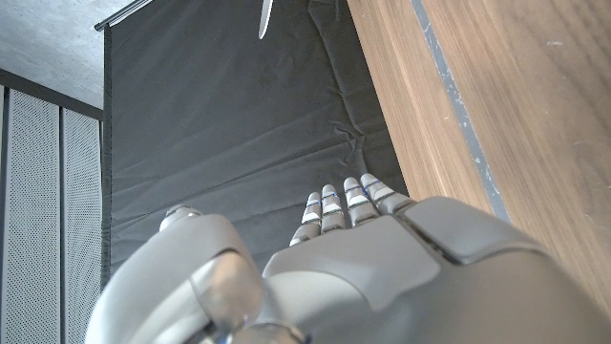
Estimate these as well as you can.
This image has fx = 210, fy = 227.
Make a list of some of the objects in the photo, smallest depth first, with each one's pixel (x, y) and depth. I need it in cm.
1. black fabric curtain: [205, 114]; 64.5 cm
2. gray perforated panel: [82, 200]; 108.1 cm

